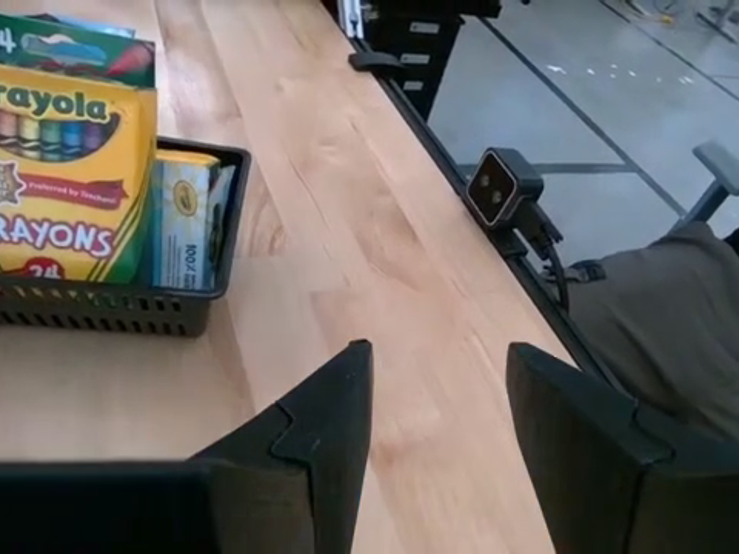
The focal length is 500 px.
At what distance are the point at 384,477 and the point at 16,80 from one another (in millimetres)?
226

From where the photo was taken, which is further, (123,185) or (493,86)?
(493,86)

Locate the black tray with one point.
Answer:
(71, 305)

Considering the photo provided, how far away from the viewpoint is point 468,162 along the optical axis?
80.44 inches

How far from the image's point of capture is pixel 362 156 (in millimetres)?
416

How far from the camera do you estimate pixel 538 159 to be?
85.39 inches

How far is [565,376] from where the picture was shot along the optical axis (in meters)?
0.083

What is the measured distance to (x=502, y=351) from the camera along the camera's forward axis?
30.2cm

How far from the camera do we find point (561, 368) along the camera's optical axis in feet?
0.287

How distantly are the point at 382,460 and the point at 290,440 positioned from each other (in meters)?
0.190

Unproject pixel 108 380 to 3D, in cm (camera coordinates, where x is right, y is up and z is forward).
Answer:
(-12.4, -5.0, 24.4)

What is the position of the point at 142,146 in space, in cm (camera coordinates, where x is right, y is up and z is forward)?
(-9.8, 5.6, 22.1)

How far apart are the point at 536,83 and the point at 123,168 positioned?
2912 mm

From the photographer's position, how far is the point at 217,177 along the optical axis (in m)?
0.253

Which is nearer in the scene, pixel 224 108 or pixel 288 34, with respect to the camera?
pixel 224 108

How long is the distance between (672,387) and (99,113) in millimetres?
669

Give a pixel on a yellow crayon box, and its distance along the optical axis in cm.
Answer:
[40,170], 21.1 cm

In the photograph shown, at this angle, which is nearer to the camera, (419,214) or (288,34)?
(419,214)

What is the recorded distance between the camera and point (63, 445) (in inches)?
8.66
